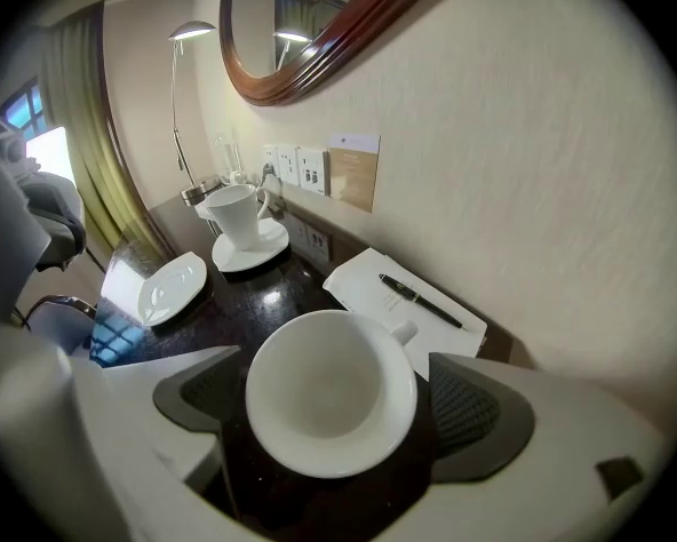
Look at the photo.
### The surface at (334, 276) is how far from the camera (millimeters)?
242 millimeters

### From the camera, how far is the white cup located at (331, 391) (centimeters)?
10.5 centimeters

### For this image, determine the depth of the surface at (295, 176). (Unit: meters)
0.364 meters

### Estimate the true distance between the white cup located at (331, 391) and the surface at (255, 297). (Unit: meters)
0.166 meters

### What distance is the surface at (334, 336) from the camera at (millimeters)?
111 millimeters

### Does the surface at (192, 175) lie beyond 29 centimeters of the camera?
yes

